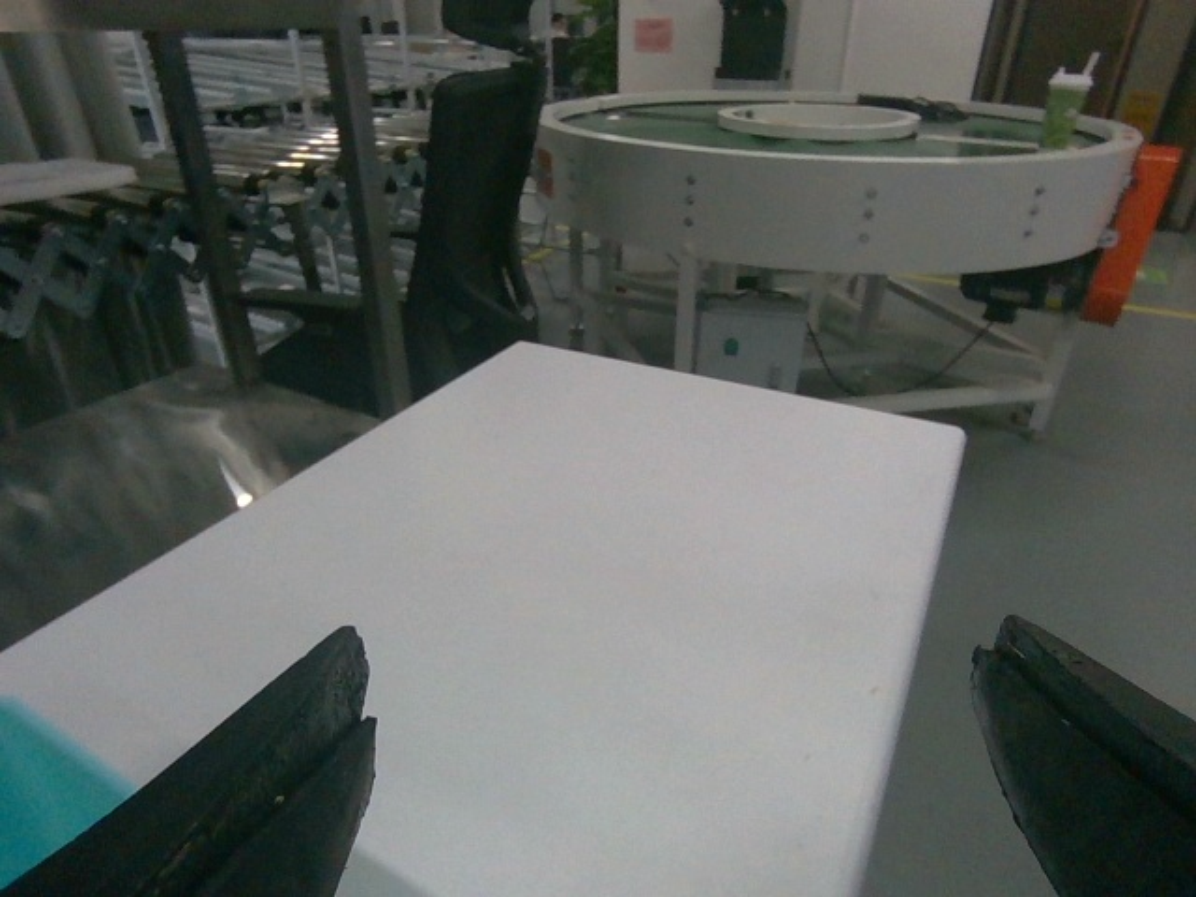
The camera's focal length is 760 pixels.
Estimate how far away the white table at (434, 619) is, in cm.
49.1
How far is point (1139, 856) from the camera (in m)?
0.078
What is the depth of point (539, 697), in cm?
42.3
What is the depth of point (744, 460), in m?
0.658
